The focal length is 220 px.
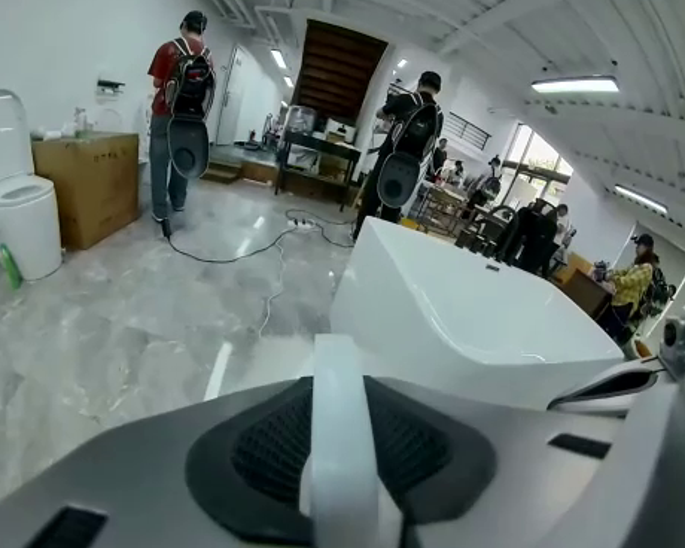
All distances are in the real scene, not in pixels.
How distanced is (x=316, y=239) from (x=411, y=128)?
1207 millimetres

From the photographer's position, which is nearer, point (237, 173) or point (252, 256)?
point (252, 256)

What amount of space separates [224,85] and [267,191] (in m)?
2.595

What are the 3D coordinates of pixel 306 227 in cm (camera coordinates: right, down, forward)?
(-34.9, -45.2, 210.8)

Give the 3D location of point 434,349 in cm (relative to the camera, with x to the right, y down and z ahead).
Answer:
(16.7, 13.7, 38.4)

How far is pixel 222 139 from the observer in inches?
152.14

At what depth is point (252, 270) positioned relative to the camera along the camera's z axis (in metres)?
1.293

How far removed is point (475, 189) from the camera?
3.478 meters

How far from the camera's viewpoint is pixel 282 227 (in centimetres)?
196.6

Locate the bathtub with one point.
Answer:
(448, 314)

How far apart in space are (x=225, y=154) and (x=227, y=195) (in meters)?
1.650

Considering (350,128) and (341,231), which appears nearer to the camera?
(341,231)

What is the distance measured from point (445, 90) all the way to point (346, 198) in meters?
2.298

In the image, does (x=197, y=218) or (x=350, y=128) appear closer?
(x=197, y=218)

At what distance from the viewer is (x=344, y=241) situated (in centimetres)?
211.9

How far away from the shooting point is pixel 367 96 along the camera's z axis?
3.573 metres

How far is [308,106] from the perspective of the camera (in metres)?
4.142

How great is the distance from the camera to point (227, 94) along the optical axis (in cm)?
329.5
